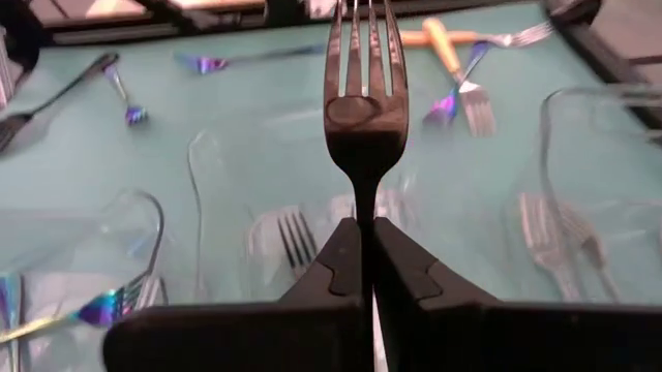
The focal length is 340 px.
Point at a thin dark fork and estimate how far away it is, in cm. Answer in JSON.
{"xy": [297, 238], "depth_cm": 28.7}
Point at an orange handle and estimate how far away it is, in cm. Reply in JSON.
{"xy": [432, 26], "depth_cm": 44.3}
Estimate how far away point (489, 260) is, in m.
0.266
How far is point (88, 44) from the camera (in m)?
0.486
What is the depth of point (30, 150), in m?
0.370
